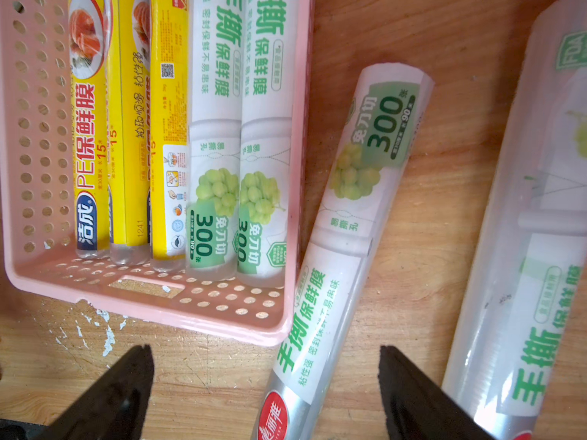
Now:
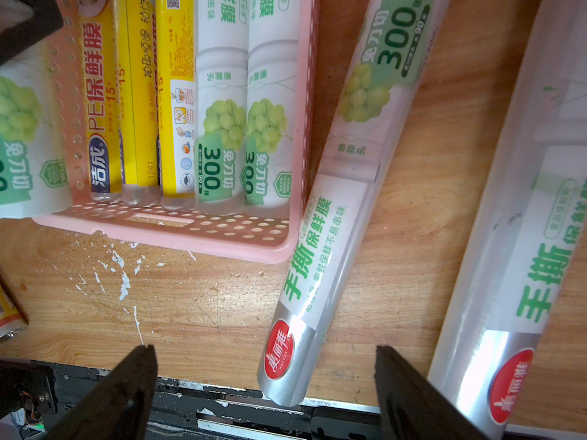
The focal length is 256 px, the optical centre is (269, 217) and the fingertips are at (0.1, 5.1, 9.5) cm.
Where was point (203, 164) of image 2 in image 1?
[195, 230]
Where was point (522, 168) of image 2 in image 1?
[509, 250]
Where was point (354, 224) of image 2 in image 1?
[348, 298]
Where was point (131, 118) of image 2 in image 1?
[122, 178]
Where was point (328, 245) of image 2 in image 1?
[322, 318]
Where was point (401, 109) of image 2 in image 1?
[391, 188]
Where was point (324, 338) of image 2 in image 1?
[320, 410]
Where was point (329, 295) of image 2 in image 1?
[324, 368]
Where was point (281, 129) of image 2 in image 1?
[275, 201]
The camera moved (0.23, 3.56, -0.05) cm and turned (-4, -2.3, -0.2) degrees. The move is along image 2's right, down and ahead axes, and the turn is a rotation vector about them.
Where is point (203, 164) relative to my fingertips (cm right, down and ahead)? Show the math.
Match in image 1: (195, 230)
Lens distortion: small, but non-square pixels can throw off triangulation
Depth ≈ 20.7 cm
Right of the camera ≈ -5.3 cm
Down from the camera ≈ -4.0 cm
From the fingertips = (right, down, depth) - fingertips = (-5.3, -4.0, 20.7) - (0.1, 5.1, 9.5) = (-5.4, -9.1, 11.2) cm
Is that point where the fingertips would close? no
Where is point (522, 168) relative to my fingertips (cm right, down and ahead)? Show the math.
Match in image 1: (509, 250)
Lens distortion: small, but non-square pixels can throw off triangulation
Depth ≈ 15.0 cm
Right of the camera ≈ 14.9 cm
Down from the camera ≈ -2.7 cm
From the fingertips = (right, down, depth) - fingertips = (14.9, -2.7, 15.0) - (0.1, 5.1, 9.5) = (14.8, -7.8, 5.5) cm
Is that point where the fingertips would close? no
